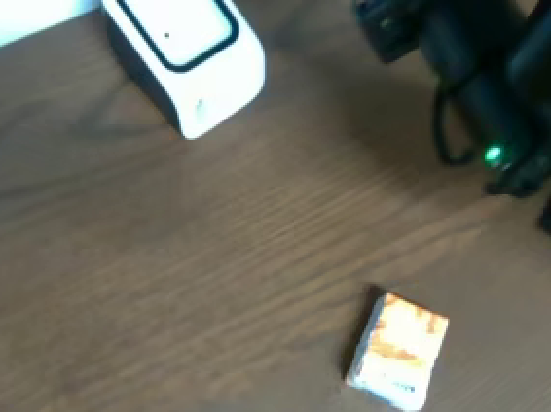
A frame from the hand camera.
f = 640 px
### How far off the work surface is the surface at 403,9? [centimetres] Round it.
21

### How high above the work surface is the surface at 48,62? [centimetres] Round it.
0

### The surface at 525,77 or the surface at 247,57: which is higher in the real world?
surface at 525,77

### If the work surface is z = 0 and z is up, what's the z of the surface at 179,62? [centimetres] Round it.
7

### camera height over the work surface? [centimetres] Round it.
47

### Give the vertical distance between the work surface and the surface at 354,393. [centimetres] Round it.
0

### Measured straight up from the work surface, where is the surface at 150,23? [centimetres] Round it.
8

